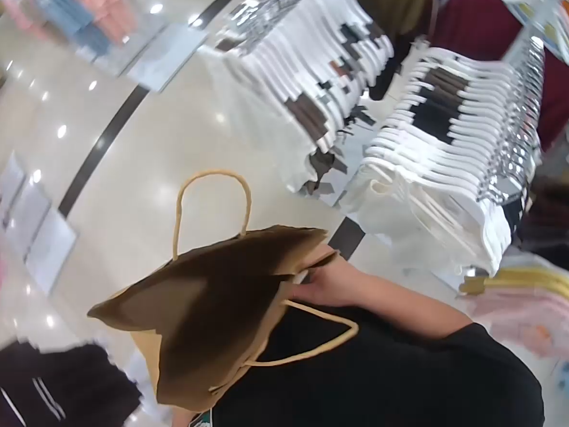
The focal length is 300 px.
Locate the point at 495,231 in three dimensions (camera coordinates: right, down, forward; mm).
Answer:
(410, 34, 465)

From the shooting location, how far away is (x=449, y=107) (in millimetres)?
500

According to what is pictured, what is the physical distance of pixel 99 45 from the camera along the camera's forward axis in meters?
1.309

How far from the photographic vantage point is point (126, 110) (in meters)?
1.935

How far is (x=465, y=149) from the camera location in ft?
1.459

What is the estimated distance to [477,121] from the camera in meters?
0.448

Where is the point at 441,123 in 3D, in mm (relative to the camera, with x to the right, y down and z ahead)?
(307, -168, 496)

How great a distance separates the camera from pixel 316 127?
553 millimetres

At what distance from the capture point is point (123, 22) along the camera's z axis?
1.250m

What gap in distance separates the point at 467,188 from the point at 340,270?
0.826 ft

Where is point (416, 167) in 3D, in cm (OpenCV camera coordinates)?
(23.6, -8.0, 48.7)

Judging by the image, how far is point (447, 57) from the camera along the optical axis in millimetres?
528

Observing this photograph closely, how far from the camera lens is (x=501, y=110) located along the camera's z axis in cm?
41.6
